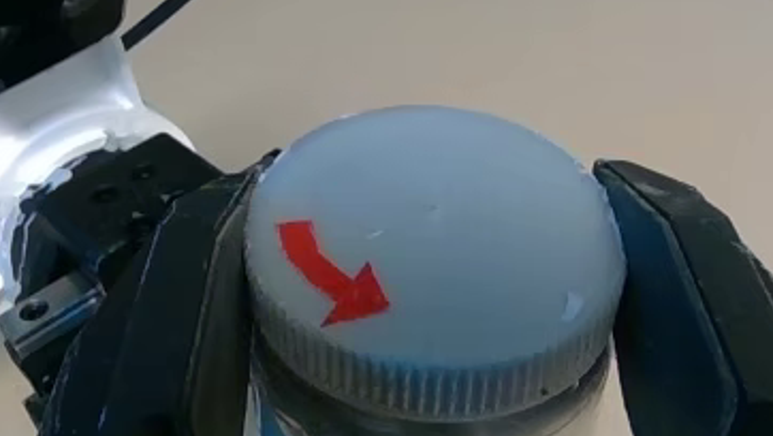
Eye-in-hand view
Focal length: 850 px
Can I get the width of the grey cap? Around 0.047 meters.
